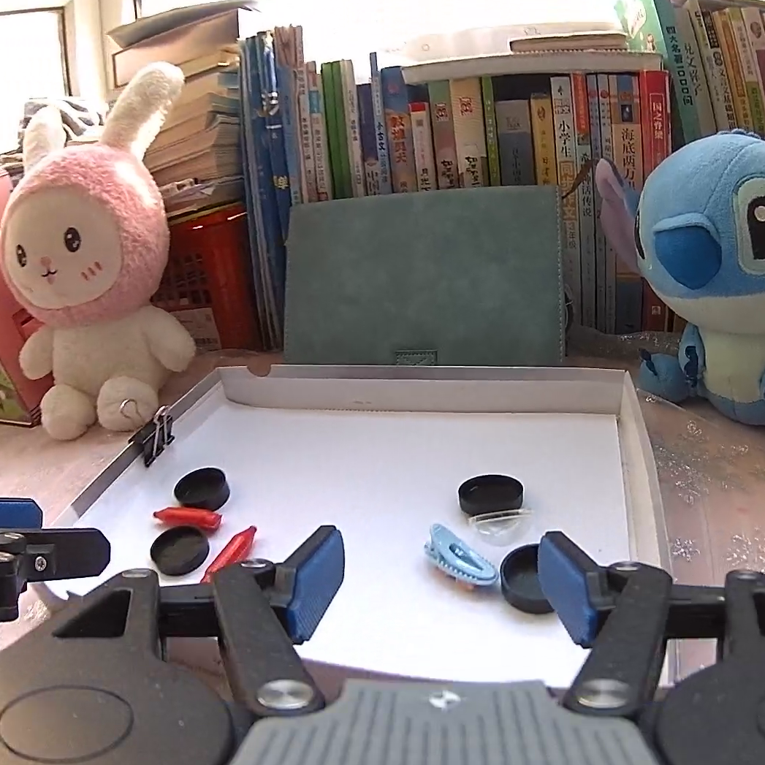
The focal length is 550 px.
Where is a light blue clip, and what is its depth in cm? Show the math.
Position in the image: (446, 549)
Opposite edges: (429, 537), (489, 585)
Size in the image = sqrt((489 - 429)^2 + (585 - 537)^2) = 77 px
Actual size ≈ 3.5 cm
Distance = focal length * actual size / size in the image = 550 * 3.5 / 77 = 25.0 cm
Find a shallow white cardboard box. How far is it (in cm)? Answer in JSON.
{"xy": [362, 451], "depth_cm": 33.5}
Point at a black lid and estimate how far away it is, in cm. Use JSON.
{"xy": [519, 566], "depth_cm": 23.2}
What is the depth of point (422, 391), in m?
0.364
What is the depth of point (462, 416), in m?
0.360
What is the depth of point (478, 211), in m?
0.382
